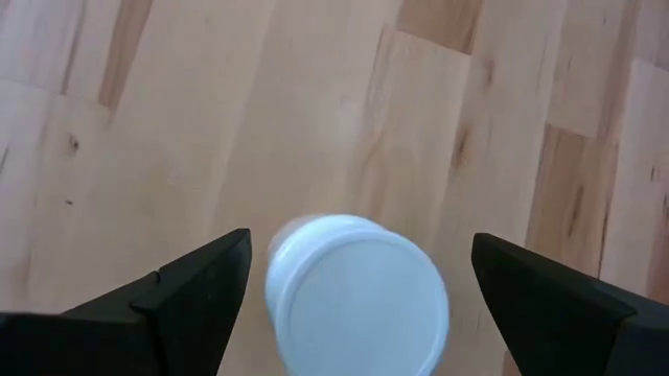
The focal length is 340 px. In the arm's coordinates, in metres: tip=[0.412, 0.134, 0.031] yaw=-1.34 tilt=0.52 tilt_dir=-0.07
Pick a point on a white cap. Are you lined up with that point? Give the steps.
White cap: pixel (356, 291)
Going straight down, the gripper lands at: (368, 249)
Error right in the image ≈ -0.013 m
Error up in the image ≈ -0.006 m
Image right, in the arm's axes = (cos(yaw), sin(yaw)) = (cos(-1.34), sin(-1.34)) = (0.229, -0.973)
Image up, in the arm's axes = (-sin(yaw), cos(yaw)) = (0.973, 0.229)
Move = error right × image right + error up × image up = -0.013 × (0.229, -0.973) + (-0.006) × (0.973, 0.229) = (-0.009, 0.011) m
New position = tip + move = (0.412, 0.134) + (-0.009, 0.011) = (0.403, 0.145) m
Length of the move = √((-0.009)² + 0.011²) = 0.014 m
Lined up (within 0.02 m)? 0.014 < 0.02, so yes
